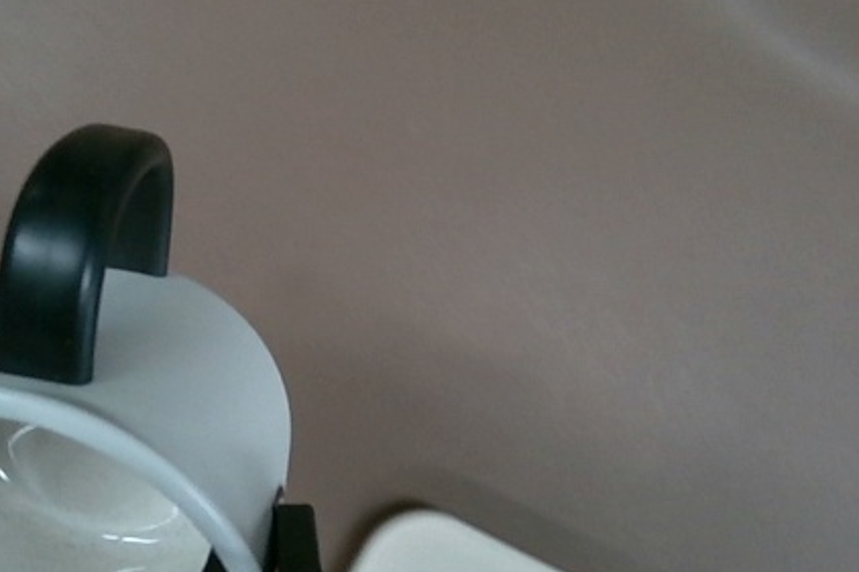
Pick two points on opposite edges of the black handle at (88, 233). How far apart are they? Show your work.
Actual span ~ 4.5 cm
Opposite edges: (64, 380), (106, 125)
Span in pixels = sqrt((106 - 64)**2 + (380 - 125)**2) = 258 px
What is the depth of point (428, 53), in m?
0.40
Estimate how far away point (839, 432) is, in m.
0.45
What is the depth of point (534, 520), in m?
0.43
